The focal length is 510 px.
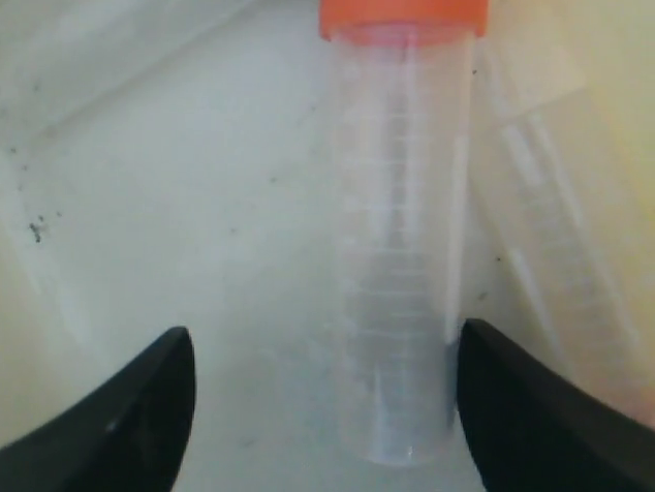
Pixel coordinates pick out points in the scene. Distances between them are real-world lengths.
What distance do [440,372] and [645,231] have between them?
58 mm

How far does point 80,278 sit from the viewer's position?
148mm

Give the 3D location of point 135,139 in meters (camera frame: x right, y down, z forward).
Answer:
(-0.052, -0.029, 0.137)

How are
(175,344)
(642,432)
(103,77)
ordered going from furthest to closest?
1. (103,77)
2. (175,344)
3. (642,432)

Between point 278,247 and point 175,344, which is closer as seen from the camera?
point 175,344

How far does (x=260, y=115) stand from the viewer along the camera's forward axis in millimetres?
130

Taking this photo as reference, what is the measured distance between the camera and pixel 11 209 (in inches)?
5.76

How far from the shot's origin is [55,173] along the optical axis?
143 mm

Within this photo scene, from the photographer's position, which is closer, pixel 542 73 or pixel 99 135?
pixel 542 73

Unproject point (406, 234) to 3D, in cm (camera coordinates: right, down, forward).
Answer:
(2.0, -0.3, 12.7)

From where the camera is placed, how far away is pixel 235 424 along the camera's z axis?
148 millimetres

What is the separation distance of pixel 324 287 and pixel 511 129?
61mm

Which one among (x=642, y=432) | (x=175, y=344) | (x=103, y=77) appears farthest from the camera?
(x=103, y=77)

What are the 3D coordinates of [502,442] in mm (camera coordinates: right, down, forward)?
(33, 37, 98)

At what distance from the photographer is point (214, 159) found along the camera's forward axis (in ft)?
0.44

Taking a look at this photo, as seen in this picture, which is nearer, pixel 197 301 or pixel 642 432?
pixel 642 432

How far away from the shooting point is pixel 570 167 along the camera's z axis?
0.390 ft

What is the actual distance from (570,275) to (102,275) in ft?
0.41

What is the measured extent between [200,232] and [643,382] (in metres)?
0.12

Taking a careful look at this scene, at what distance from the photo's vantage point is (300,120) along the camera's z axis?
128 mm

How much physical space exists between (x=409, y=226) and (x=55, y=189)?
9.9 cm

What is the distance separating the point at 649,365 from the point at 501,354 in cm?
4.8

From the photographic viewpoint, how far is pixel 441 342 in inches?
4.98
